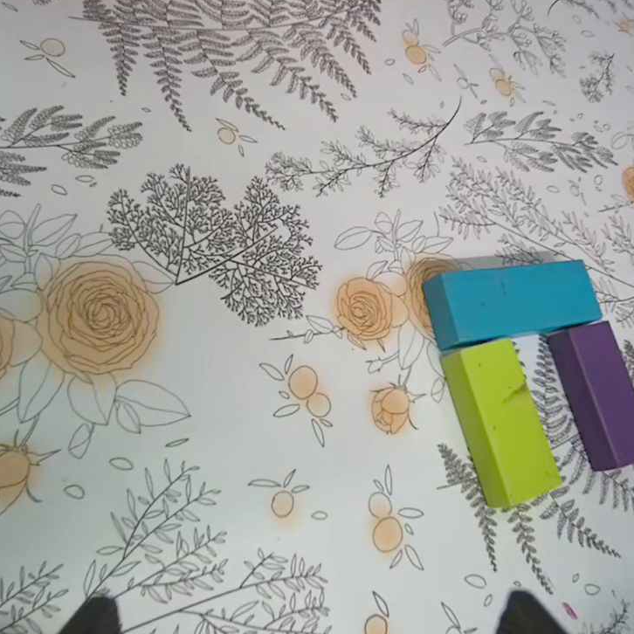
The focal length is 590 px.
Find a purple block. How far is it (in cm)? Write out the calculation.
Location: (585, 351)
Edge pixels: (570, 405), (632, 383)
Size in the image = √((632 − 570)² + (405 − 383)²) = 66 px
Actual size ≈ 3.1 cm
Distance = focal length × actual size / size in the image = 590 × 3.1 / 66 = 27.7 cm
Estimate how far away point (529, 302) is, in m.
0.27
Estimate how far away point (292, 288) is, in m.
0.24
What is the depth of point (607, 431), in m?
0.26
